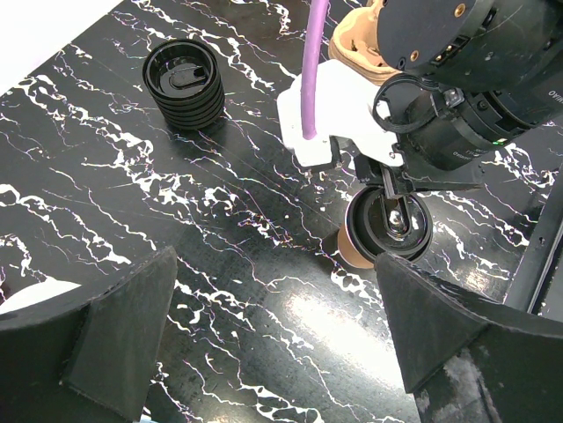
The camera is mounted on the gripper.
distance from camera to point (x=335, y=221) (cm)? 44.8 cm
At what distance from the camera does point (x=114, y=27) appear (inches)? 20.4 in
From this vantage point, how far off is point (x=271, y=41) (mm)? 537 mm
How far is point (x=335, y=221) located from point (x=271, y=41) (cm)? 30.7 cm
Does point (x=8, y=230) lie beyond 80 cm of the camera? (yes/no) no
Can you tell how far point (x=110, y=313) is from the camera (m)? 0.089 m
